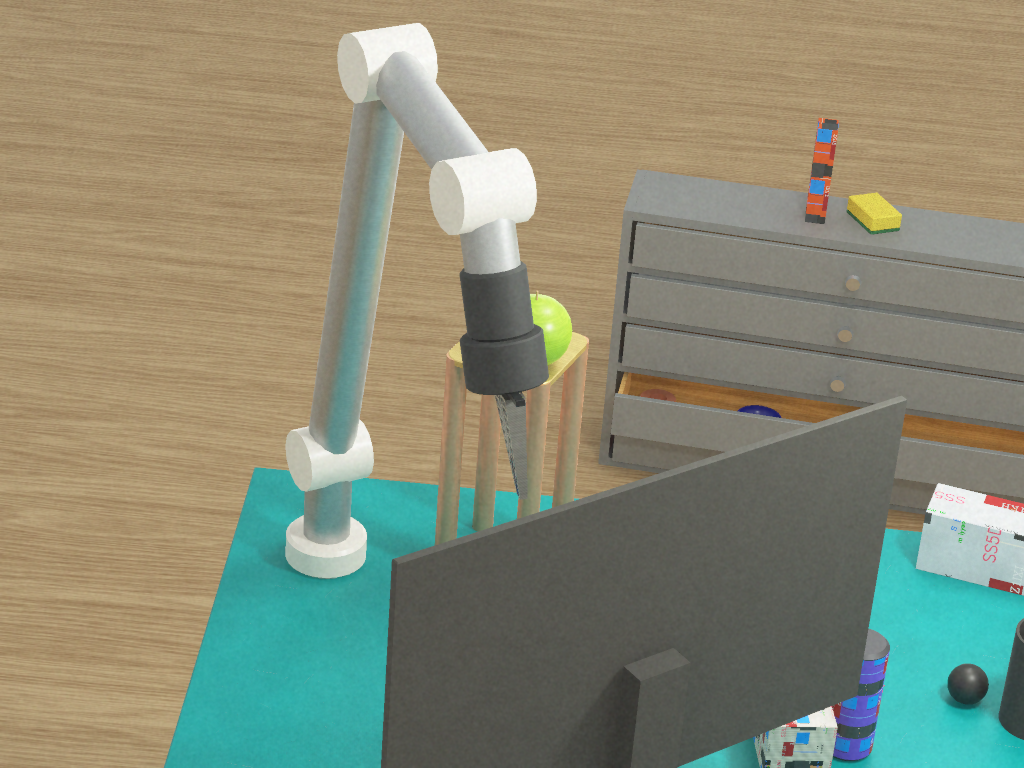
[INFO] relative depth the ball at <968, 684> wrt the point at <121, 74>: -3.40 m.
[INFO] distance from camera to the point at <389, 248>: 5.40 m.
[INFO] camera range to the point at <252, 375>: 4.91 m.
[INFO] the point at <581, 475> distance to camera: 4.68 m.
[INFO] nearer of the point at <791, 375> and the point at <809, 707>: The point at <809, 707>.
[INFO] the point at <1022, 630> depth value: 2.65 m.
